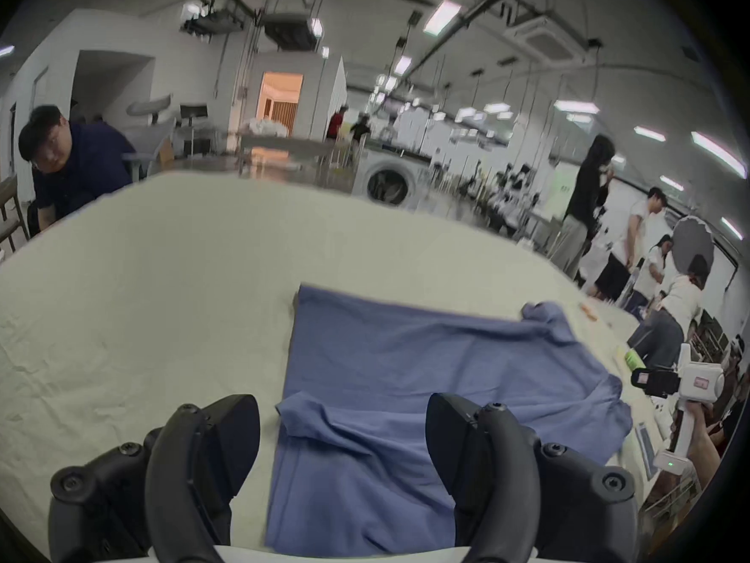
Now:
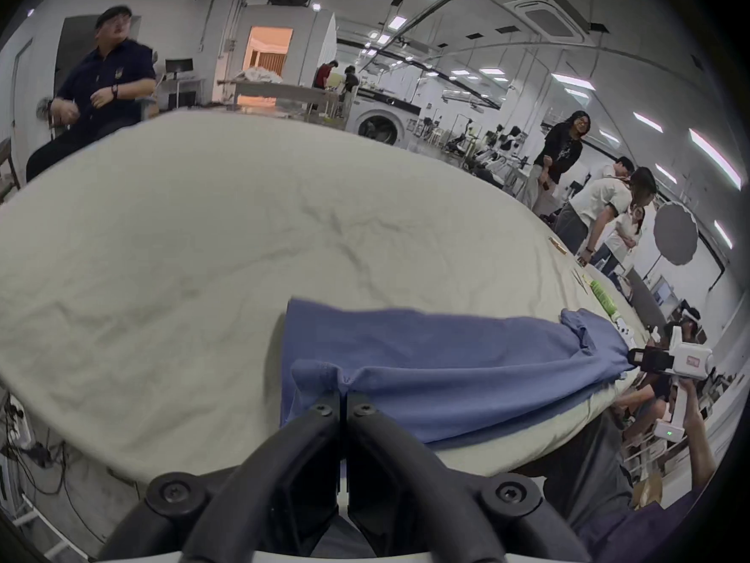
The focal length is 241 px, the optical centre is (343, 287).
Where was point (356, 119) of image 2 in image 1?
[366, 172]
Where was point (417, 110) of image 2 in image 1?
[426, 160]
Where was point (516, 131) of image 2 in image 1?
[526, 168]
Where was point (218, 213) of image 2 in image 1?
[148, 389]
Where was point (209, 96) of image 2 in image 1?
[223, 144]
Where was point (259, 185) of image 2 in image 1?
[209, 326]
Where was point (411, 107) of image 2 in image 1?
[420, 157]
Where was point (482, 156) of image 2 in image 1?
[494, 198]
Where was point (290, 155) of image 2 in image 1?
[267, 253]
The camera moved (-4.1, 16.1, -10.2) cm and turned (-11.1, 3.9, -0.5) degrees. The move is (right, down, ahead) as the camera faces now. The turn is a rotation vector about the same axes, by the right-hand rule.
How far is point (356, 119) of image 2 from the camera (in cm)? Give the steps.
Match in image 1: (366, 172)
Lens distortion: too large to triangulate
Depth by eye ≈ 172.5 cm
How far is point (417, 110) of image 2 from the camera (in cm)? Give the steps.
Match in image 1: (426, 160)
Lens distortion: too large to triangulate
Depth by eye ≈ 165.2 cm
